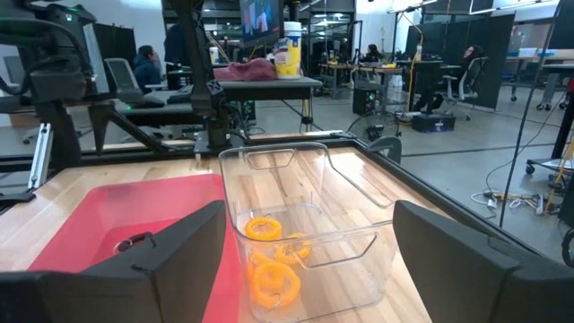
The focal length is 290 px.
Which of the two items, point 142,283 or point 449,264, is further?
point 449,264

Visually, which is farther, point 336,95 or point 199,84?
point 336,95

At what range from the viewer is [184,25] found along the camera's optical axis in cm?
60.8

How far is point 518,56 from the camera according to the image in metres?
4.80

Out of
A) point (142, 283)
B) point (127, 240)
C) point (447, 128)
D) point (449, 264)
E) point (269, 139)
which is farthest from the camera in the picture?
point (447, 128)

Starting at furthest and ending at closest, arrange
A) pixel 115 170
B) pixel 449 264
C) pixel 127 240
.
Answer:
pixel 115 170 > pixel 127 240 > pixel 449 264

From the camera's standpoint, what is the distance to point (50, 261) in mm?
289

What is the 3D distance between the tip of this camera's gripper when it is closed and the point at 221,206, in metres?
0.03

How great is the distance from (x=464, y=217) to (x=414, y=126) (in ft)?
13.64

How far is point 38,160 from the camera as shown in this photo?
1.939 ft

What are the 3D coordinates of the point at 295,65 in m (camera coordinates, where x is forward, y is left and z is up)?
(1.143, -0.044, 0.386)

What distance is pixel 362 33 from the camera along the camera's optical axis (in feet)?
16.91

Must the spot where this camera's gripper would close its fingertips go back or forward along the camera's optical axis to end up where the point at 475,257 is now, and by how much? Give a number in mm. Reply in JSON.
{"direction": "back", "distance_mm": 43}

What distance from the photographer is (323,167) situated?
48.9cm

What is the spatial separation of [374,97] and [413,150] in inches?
60.76

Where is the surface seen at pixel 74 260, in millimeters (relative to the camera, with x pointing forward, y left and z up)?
(331, 243, -113)

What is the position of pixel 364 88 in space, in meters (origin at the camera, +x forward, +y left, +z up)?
(4.659, -1.297, 1.200)

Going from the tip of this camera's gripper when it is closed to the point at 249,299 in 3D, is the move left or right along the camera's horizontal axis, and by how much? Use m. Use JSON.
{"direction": "left", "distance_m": 0.044}

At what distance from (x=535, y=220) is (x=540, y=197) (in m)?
0.34

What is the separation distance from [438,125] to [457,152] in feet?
3.17

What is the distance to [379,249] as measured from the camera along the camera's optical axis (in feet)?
0.90

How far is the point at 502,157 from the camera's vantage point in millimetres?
3101

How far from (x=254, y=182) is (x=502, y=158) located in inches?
137.32

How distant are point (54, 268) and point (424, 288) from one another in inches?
13.95

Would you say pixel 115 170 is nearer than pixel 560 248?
Yes

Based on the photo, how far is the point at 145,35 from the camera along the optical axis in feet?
15.91

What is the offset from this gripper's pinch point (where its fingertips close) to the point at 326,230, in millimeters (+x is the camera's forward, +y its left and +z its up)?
(320, -51, -82)
